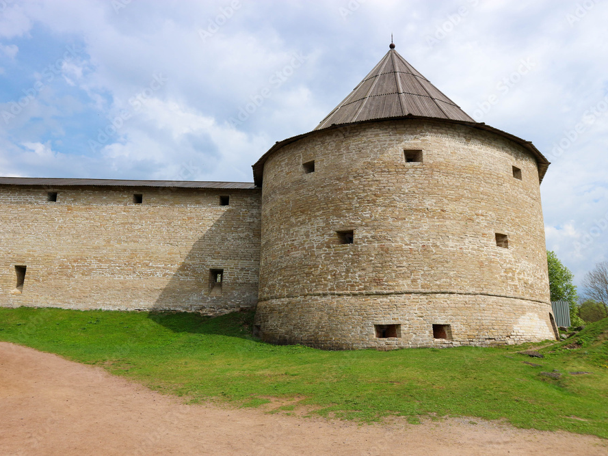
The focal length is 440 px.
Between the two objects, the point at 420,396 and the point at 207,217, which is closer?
the point at 420,396

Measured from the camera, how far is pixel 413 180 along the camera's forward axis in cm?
1321

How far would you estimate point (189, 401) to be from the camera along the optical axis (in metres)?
8.11

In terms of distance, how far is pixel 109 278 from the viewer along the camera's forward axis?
729 inches

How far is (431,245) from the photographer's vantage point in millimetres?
12585

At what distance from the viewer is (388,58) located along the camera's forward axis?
18250 millimetres

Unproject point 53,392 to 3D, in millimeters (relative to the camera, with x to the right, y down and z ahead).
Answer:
(-4833, 3161, 8497)

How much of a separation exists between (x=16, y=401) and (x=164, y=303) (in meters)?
10.4

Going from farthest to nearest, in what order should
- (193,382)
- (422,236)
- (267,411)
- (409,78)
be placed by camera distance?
(409,78)
(422,236)
(193,382)
(267,411)

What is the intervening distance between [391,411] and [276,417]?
6.16 ft

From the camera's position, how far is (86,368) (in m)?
10.7

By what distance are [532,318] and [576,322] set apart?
20.3 metres

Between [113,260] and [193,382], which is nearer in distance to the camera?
[193,382]

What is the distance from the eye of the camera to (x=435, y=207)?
13.0 meters

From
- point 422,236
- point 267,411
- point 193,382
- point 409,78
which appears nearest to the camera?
point 267,411

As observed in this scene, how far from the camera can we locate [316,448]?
18.8ft

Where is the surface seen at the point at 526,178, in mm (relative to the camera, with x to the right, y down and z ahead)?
(7608, -1709, 14940)

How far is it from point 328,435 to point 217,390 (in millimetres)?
3301

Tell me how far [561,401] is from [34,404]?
360 inches

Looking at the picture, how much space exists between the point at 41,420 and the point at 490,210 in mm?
12296

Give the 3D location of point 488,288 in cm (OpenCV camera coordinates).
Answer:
(533, 175, 1260)

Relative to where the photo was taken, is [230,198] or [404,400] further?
[230,198]

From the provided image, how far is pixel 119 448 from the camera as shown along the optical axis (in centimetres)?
568
